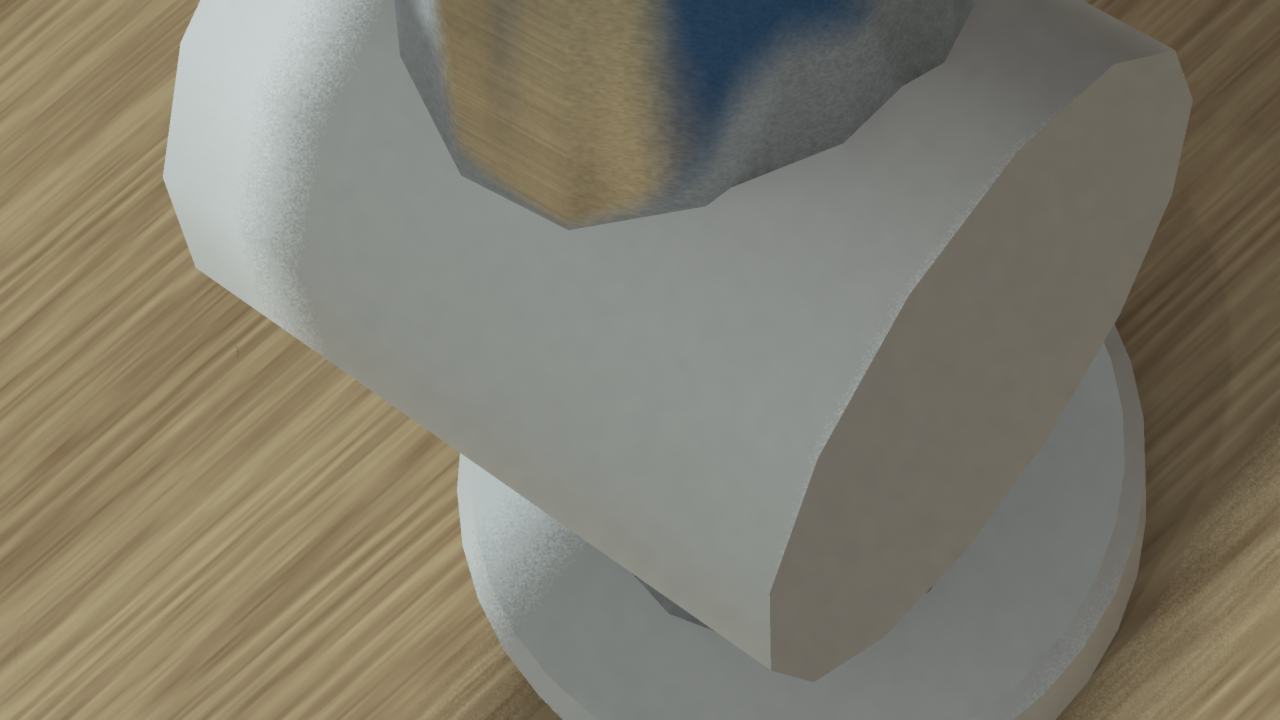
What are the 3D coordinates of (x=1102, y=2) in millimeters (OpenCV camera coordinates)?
(107, -82, 551)

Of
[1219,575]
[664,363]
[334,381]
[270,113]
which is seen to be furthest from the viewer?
[334,381]

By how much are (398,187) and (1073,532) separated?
18.7cm

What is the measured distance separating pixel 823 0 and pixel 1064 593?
0.20 metres

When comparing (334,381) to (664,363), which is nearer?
(664,363)

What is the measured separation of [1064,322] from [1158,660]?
5.61 inches

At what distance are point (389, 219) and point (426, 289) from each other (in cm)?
1.1

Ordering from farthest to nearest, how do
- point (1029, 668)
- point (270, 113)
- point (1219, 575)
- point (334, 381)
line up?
1. point (334, 381)
2. point (1219, 575)
3. point (1029, 668)
4. point (270, 113)

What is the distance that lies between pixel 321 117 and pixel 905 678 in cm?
18.4

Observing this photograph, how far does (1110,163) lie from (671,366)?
0.08m

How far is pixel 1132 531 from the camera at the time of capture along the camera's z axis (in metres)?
0.47

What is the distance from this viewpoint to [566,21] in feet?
0.96

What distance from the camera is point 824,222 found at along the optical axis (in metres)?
0.31

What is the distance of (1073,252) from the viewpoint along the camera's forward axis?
0.36 metres

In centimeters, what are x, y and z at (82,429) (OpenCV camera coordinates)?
(-13.1, 1.6, 56.2)

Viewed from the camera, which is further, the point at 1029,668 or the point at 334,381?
the point at 334,381

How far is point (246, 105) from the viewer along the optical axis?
350 mm

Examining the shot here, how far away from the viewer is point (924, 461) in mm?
351

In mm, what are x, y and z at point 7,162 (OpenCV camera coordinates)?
(-157, -49, 595)

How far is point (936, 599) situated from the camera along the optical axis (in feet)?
1.54

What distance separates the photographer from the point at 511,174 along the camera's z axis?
32.4cm

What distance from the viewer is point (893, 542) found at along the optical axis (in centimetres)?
36.1
